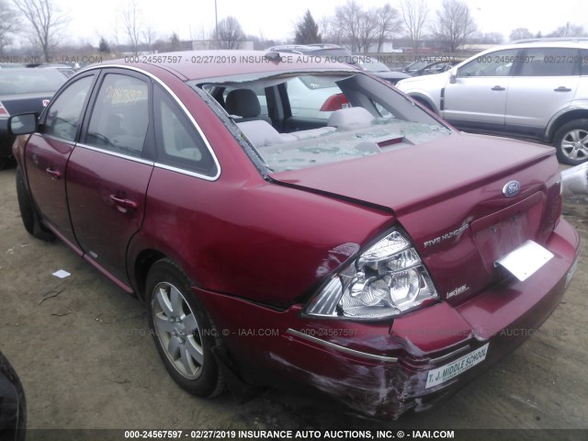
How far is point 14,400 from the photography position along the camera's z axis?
1.72 m

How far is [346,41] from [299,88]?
1632 inches

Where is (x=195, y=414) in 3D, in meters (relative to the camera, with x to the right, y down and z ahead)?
(-0.48, 0.95, 2.39)

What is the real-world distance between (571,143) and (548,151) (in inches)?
203

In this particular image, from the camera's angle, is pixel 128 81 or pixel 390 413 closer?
pixel 390 413

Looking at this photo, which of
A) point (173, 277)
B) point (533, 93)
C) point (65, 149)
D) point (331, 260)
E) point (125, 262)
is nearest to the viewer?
point (331, 260)

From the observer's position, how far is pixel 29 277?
3910 millimetres

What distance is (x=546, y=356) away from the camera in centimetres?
273

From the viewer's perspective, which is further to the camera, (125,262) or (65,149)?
(65,149)

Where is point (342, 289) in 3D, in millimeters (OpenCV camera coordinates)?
(166, 239, 1685)

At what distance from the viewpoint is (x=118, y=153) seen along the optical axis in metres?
2.73

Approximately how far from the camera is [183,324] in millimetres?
2391

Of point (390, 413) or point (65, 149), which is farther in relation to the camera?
point (65, 149)

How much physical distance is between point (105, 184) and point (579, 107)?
6.47m

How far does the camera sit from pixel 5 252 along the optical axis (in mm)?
4449

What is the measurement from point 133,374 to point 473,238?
195 centimetres

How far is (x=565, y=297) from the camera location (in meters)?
3.33

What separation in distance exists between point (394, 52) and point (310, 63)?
3762cm

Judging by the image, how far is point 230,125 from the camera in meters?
2.23

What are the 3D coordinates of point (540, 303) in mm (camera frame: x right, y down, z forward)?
(1049, 354, 2080)

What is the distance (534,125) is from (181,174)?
21.4 ft

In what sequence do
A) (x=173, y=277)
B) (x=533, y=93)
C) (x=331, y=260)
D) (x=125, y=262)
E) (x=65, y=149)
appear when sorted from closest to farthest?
(x=331, y=260) → (x=173, y=277) → (x=125, y=262) → (x=65, y=149) → (x=533, y=93)

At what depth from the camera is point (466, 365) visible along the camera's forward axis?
1789 millimetres
